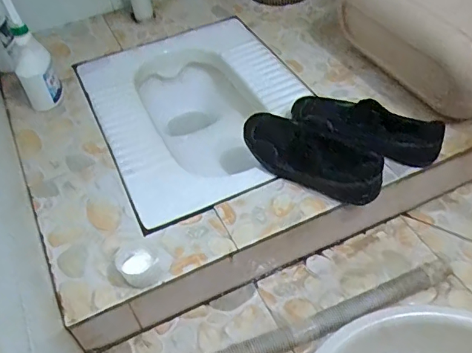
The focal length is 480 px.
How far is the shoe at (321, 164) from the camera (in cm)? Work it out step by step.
Opposite edges: (243, 131), (381, 187)
Real size across the view ≈ 24.9 cm
Size in the image = √((381 − 243)² + (187 − 131)²) = 149 px
Distance = focal length × real size / size in the image = 480 × 24.9 / 149 = 80.2 cm
